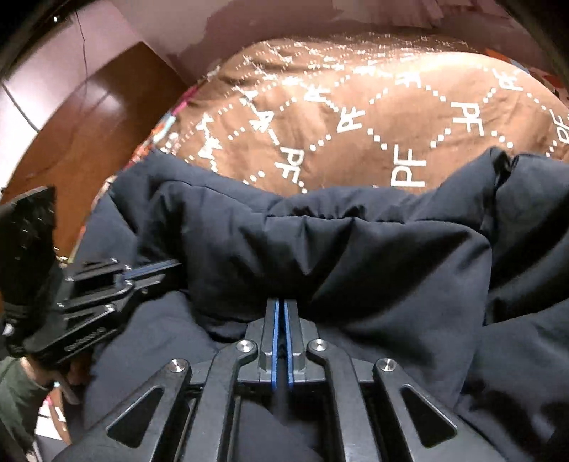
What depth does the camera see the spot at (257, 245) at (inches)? Depth: 4.5 in.
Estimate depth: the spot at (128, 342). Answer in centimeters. 9.5 cm or so.
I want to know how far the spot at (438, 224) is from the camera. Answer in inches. Its depth is about 3.0 in.
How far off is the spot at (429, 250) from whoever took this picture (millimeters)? I'd say 73 mm.
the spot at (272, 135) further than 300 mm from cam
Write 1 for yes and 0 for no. 0
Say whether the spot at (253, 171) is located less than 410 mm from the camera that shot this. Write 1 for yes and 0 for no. 1
